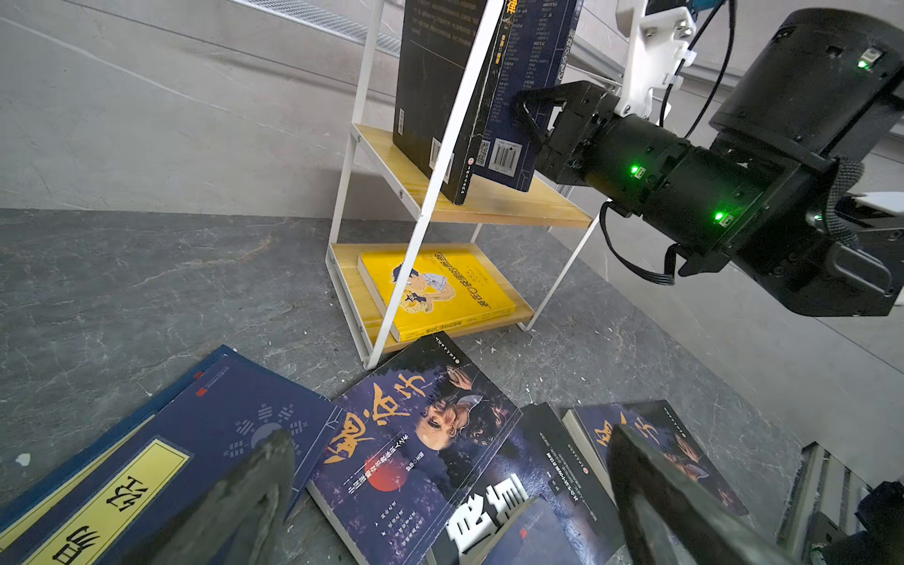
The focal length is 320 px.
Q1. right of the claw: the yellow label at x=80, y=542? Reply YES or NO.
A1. NO.

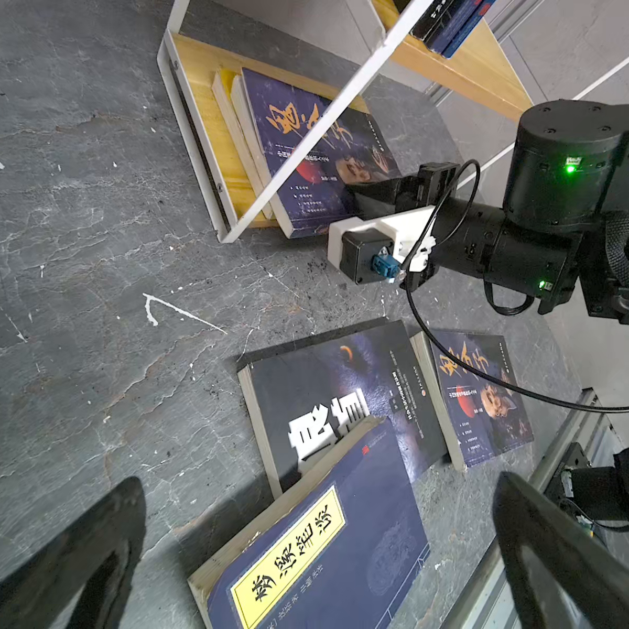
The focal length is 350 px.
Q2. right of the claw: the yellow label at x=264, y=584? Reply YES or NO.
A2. NO.

